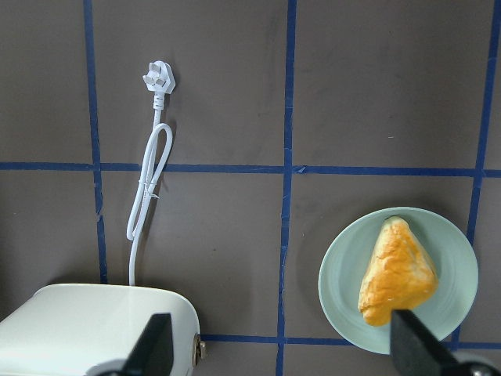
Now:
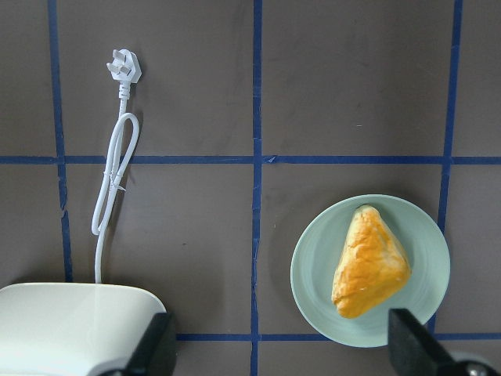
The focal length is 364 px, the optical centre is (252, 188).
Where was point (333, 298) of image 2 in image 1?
[359, 307]
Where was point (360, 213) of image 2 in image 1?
[389, 225]
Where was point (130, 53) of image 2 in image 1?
[165, 65]
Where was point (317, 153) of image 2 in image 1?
[347, 164]
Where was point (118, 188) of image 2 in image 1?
[152, 196]
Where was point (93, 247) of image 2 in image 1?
[127, 251]
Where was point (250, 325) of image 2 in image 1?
[276, 328]
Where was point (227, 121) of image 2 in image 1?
[258, 131]
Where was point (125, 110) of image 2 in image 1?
[159, 120]
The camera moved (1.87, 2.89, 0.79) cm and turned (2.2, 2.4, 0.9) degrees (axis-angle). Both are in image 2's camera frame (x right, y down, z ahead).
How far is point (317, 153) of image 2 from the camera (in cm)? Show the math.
In image 1: (347, 164)
Lens distortion: small
Without the rotation = (347, 164) rotated by (-2.2, -2.4, -0.9) degrees = (330, 177)
Parallax in y = 177 - 153 = 24 px
Pixels from centre = 177 - 188 = -11 px
Depth = (focal length · move down - pixels from centre · move ahead) / parallax = (364 · 2.89 - (-11) · 0.79) / 24 = (1051.96 - (-8.69)) / 24 = 1060.65 / 24 = 44.2 cm
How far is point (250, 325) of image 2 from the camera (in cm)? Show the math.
In image 1: (276, 328)
Lens distortion: small
Without the rotation = (276, 328) rotated by (-2.2, -2.4, -0.9) degrees = (263, 344)
Parallax in y = 344 - 325 = 19 px
Pixels from centre = 344 - 188 = 156 px
Depth = (focal length · move down - pixels from centre · move ahead) / parallax = (364 · 2.89 - 156 · 0.79) / 19 = (1051.96 - 123.24) / 19 = 928.72 / 19 = 48.9 cm
